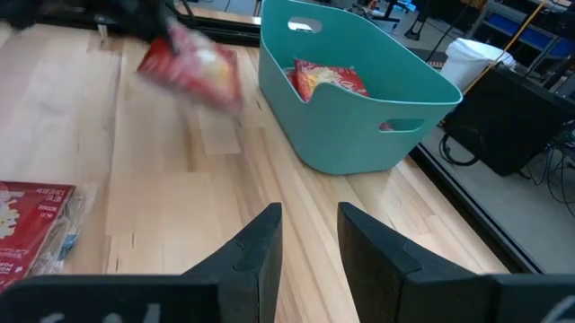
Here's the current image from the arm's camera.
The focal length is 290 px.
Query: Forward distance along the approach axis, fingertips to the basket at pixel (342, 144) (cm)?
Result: Roughly 20.5 centimetres.
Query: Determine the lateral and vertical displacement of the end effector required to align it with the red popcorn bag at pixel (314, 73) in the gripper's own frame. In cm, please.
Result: 2.9 centimetres right, then 3.1 centimetres up.
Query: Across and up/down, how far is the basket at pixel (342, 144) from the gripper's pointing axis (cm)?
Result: 5.0 centimetres right, then 3.6 centimetres down.
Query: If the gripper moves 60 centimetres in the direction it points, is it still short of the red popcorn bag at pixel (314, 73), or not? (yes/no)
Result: No.
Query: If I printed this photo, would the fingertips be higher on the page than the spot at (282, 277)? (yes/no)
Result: Yes.
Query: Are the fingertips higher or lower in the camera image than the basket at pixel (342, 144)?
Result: Lower.
